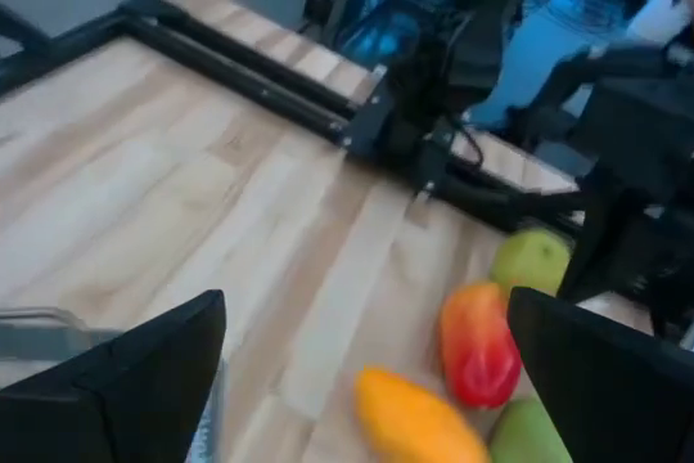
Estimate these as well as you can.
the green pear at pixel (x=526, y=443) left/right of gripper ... Right.
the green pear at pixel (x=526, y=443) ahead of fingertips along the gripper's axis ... 127 millimetres.
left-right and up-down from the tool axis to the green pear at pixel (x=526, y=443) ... 128 millimetres to the right, 181 millimetres down.
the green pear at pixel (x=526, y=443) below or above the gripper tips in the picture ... Below.
